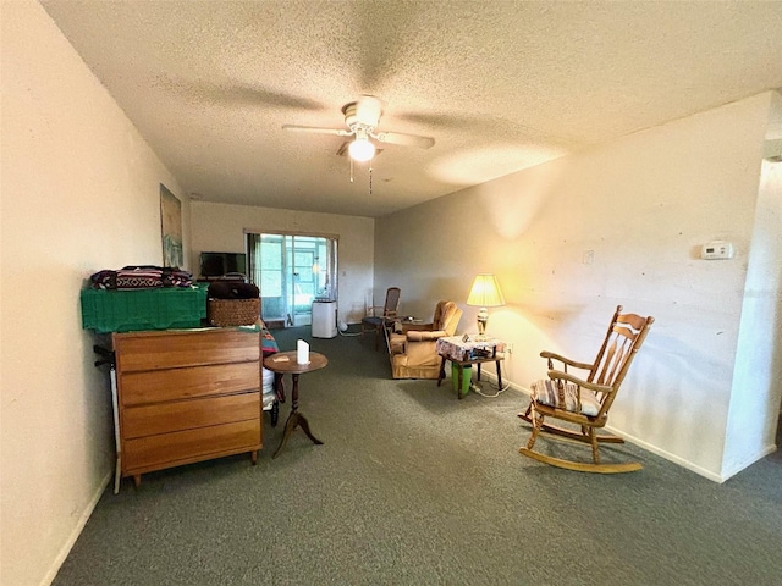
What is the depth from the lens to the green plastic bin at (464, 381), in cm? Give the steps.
Edges: (465, 366), (465, 395)
Real size parallel to the image plane ≈ 30.7 cm
Size in the image = 395 - 366 = 29 px
Focal length ≈ 330 px
Depth = focal length · real size / size in the image = 330 · 30.7 / 29 = 349.3 cm
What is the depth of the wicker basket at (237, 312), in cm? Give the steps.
Edges: (207, 313), (260, 312)
Real size parallel to the image plane ≈ 32.5 cm
Size in the image = √((260 - 207)² + (313 - 312)²) = 53 px
Depth = focal length · real size / size in the image = 330 · 32.5 / 53 = 202.4 cm
